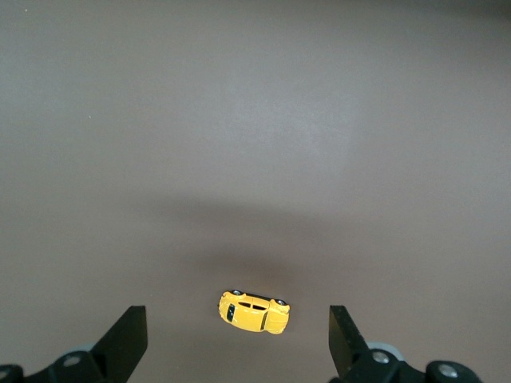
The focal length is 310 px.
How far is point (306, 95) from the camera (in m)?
0.437
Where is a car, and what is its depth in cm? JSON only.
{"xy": [254, 311], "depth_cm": 44.0}
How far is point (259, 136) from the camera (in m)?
0.446
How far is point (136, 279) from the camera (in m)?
0.476
